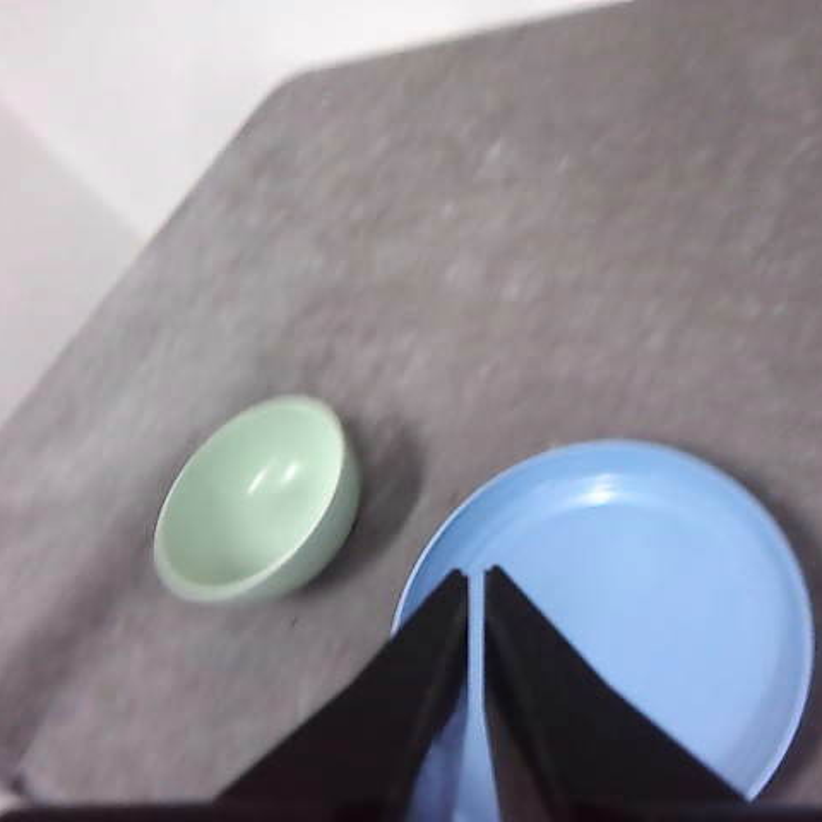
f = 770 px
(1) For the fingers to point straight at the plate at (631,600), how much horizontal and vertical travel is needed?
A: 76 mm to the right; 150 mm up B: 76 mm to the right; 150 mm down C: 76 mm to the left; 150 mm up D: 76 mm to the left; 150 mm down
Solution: B
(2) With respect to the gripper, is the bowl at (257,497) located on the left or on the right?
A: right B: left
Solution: B
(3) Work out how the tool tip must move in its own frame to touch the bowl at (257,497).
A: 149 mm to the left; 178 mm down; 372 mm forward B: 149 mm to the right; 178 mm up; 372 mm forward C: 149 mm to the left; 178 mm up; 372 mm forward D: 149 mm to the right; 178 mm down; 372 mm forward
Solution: A
